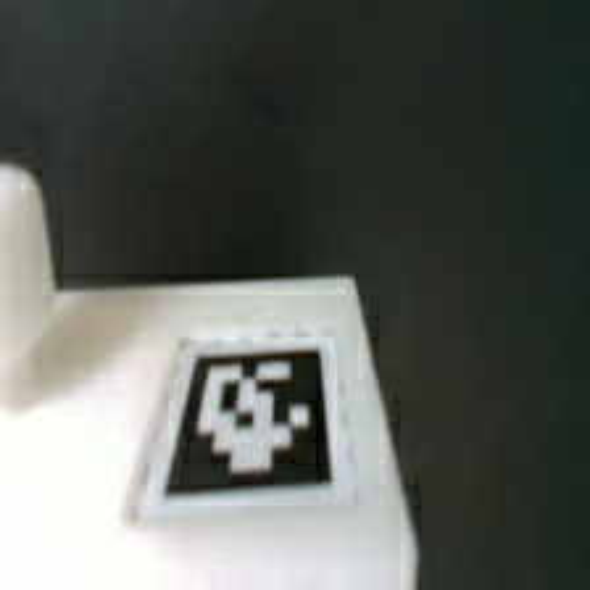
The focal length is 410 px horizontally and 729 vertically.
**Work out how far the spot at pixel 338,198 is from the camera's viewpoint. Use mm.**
129

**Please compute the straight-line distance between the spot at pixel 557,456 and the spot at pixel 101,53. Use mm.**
171

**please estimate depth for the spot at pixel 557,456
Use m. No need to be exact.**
0.15

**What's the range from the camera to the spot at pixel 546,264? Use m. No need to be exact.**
0.14

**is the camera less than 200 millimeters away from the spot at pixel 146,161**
Yes.

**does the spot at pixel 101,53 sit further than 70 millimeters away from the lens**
Yes.

